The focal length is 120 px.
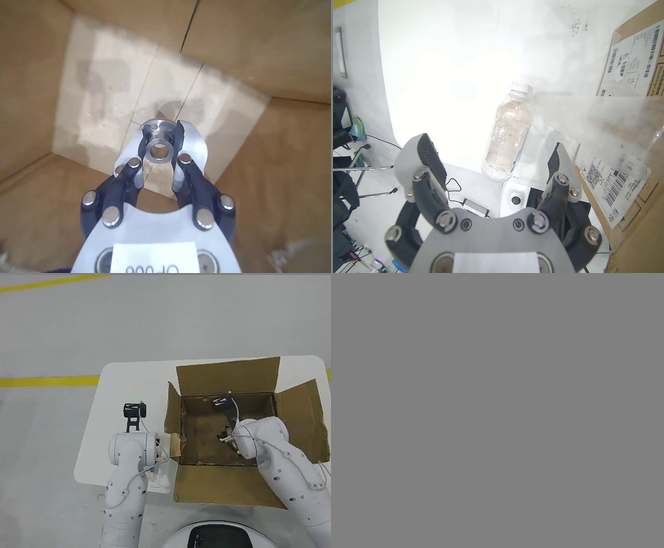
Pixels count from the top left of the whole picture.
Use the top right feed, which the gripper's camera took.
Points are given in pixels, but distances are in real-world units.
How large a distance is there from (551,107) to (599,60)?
97 mm

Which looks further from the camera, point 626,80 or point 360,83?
point 360,83

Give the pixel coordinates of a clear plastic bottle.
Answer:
(508,128)

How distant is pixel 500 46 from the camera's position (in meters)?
0.207

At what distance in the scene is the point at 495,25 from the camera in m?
0.197

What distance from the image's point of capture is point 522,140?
220mm

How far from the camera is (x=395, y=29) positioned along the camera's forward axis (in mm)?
241

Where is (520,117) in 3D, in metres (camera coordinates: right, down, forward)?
(0.043, -0.032, 0.196)

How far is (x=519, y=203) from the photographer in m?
0.635

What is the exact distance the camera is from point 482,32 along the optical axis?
206 millimetres

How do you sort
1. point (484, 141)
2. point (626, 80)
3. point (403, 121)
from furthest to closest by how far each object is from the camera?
point (403, 121), point (484, 141), point (626, 80)

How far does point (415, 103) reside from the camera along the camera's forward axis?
0.295 meters

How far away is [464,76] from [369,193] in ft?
8.450

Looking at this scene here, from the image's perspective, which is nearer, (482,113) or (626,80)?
(626,80)

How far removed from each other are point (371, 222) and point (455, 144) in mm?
3235

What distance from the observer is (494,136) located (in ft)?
0.695

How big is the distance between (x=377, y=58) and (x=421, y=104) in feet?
3.934

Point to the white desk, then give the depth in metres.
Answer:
[449,64], 0.240 metres

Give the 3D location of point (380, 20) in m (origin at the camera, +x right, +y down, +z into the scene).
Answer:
(-0.255, -0.262, 0.241)
